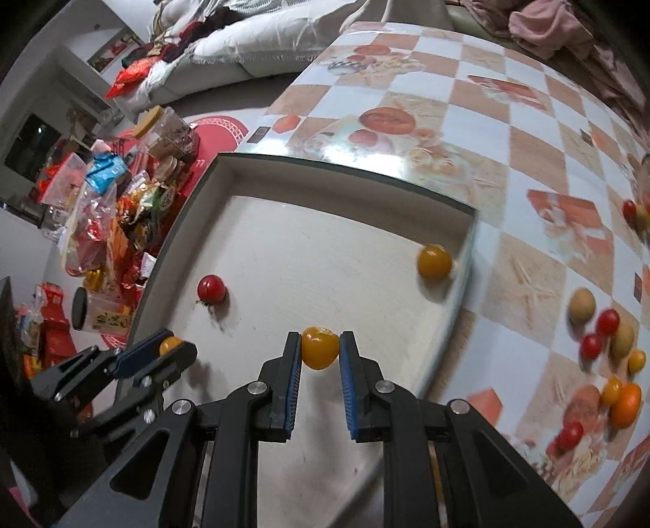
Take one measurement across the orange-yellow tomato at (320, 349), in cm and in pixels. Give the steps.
Actual size ~ 2.1 cm
Endpoints: (320, 327), (320, 369)
Apparent size = 369 - 327 = 42 px
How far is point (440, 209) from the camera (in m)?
0.133
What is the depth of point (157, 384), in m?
0.116
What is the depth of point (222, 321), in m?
0.178
